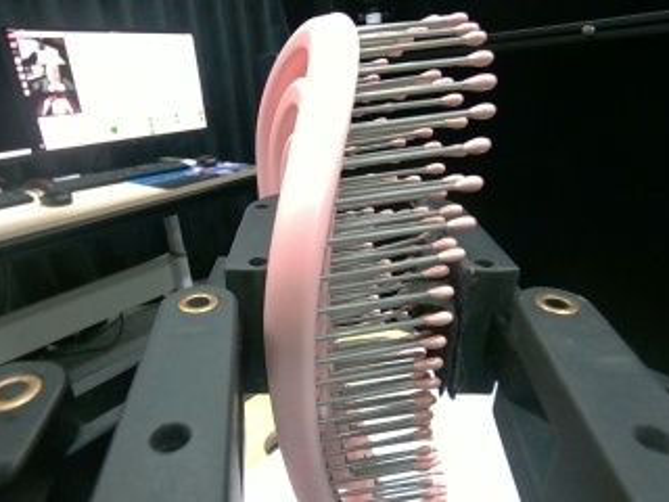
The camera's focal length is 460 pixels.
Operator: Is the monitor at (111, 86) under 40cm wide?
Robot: Yep.
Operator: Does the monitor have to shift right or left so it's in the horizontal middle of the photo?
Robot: Right.
